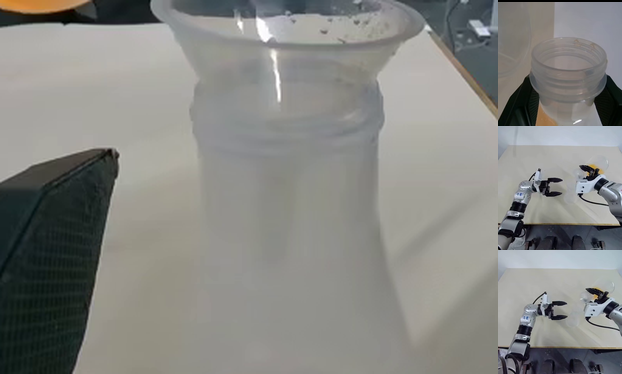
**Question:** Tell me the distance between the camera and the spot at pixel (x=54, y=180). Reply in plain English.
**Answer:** 7.9 centimeters from the camera.

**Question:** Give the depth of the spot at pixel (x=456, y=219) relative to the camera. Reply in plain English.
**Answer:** Close to 29.4 centimeters.

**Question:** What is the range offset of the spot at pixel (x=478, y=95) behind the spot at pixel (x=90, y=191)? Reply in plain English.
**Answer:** About 34.8 centimeters further away.

